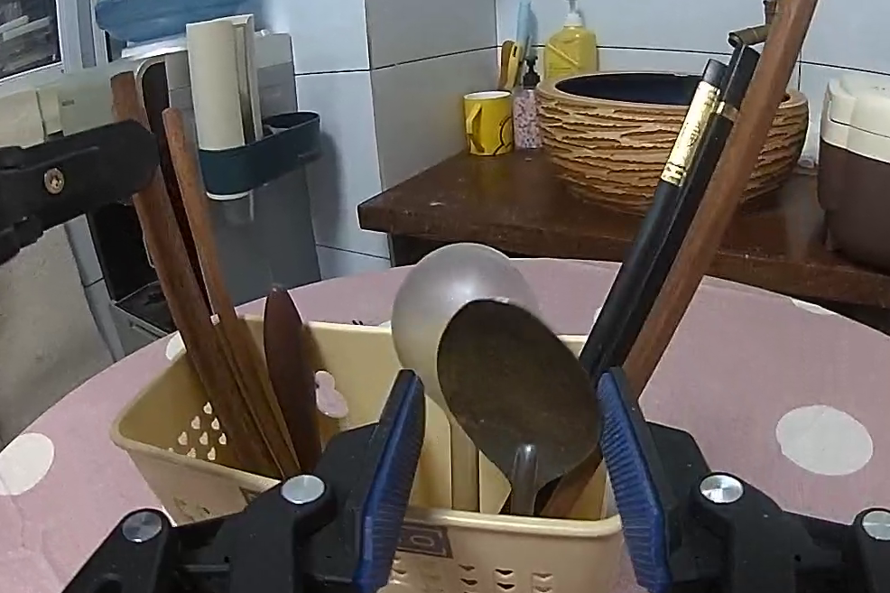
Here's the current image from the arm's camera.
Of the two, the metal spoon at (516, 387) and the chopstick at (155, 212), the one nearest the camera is the metal spoon.
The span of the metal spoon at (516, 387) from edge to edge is 2.8 centimetres.
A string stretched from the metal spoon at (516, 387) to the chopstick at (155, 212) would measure 12.2 centimetres.
